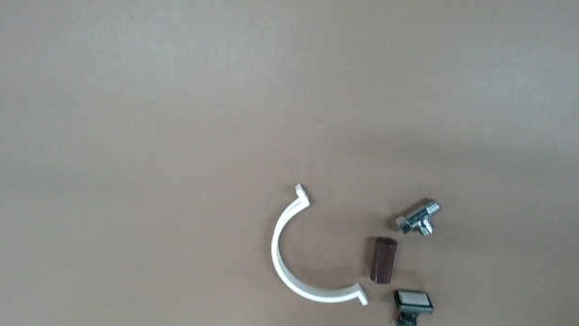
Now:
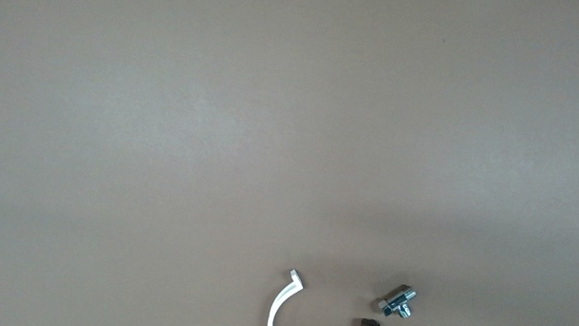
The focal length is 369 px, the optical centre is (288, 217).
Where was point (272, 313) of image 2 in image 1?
[277, 233]
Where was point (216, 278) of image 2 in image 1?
[213, 197]
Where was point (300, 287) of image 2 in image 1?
[306, 203]
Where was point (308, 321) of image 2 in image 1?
[317, 241]
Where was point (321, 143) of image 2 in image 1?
[327, 26]
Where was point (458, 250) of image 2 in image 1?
[492, 156]
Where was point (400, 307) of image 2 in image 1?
[420, 223]
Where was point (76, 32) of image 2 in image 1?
out of view
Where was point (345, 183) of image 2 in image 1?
[358, 78]
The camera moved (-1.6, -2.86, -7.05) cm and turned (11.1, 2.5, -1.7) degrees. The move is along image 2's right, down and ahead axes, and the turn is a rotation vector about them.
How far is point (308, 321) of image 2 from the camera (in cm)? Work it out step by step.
Same point in image 1: (317, 241)
Lens distortion: small
Without the rotation = (317, 241) rotated by (-11.1, -2.5, 1.7) degrees = (300, 315)
Shift in x = 300 - 308 = -8 px, too small to triangulate
Depth by eye ≈ 58.8 cm
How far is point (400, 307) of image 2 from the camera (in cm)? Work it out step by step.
Same point in image 1: (420, 223)
Lens distortion: small
Without the rotation = (420, 223) rotated by (-11.1, -2.5, 1.7) degrees = (404, 299)
Shift in y = 299 - 307 = -8 px, too small to triangulate
Depth by eye ≈ 56.6 cm
